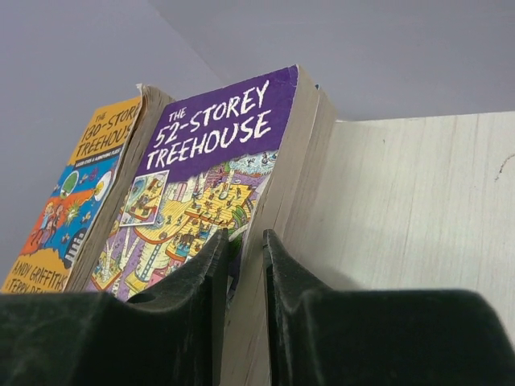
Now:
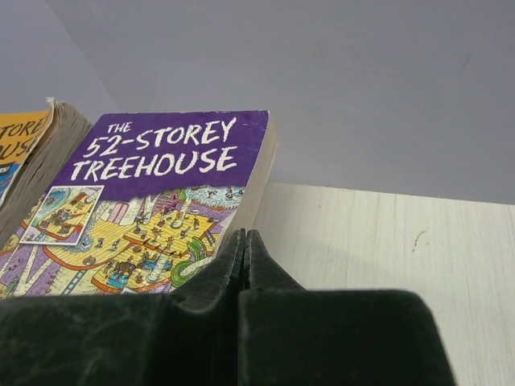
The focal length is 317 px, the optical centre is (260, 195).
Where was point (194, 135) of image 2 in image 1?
[234, 107]
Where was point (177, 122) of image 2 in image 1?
[220, 98]
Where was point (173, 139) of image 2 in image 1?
[218, 115]
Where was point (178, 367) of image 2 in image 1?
on the gripper
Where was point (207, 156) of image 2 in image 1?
[245, 125]
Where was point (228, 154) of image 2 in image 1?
[263, 120]
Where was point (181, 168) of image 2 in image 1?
[225, 142]
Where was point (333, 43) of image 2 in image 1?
out of view
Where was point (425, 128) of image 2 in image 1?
out of view
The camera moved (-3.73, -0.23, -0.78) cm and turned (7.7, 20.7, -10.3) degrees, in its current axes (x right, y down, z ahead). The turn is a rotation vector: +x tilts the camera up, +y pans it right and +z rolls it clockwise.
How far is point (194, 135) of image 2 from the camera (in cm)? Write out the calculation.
Same point in image 1: (234, 107)
Lens distortion: small
With the camera's turn undone = (234, 107) rotated by (-7.7, -20.7, 10.3) degrees = (127, 132)
Shift in x = 127 - 194 = -67 px
Pixels from centre = 127 - 260 = -133 px
Depth = (focal length * move right - pixels from centre * move ahead) / shift = (317 * (-3.73) - (-133) * (-0.78)) / (-67) = (-1182.41 - 103.74) / (-67) = -1286.15 / (-67) = 19.2 cm
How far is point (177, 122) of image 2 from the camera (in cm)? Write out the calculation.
Same point in image 1: (220, 98)
Lens distortion: small
With the camera's turn undone = (220, 98) rotated by (-7.7, -20.7, 10.3) degrees = (113, 119)
Shift in x = 113 - 177 = -64 px
Pixels from centre = 113 - 260 = -147 px
Depth = (focal length * move right - pixels from centre * move ahead) / shift = (317 * (-3.73) - (-147) * (-0.78)) / (-64) = (-1182.41 - 114.66) / (-64) = -1297.07 / (-64) = 20.3 cm
